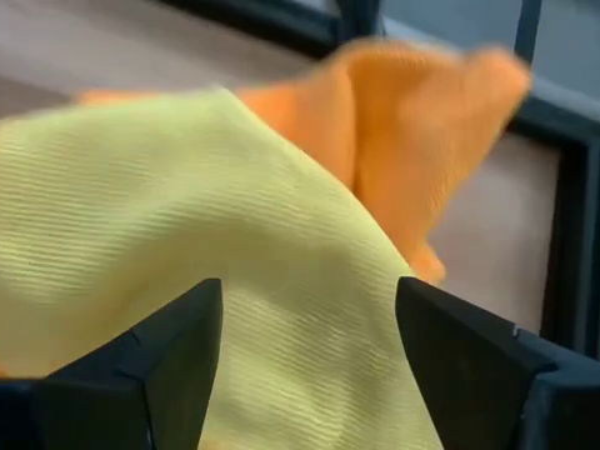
Looking through the camera, the spot at (63,225) is about one hundred thirty millimetres away.
Looking through the camera, the spot at (544,234) is about two hundred thirty-four millimetres away.
Looking through the camera, the spot at (185,169) is about one hundred thirty-eight millimetres away.
Looking through the camera, the spot at (489,235) is about two hundred twenty-six millimetres away.
Looking through the camera, the spot at (348,36) is about two hundred fifteen millimetres away.
Looking through the camera, the spot at (34,289) is about one hundred twenty-five millimetres away.
The scene depth at the spot at (225,370) is one hundred thirty-eight millimetres.
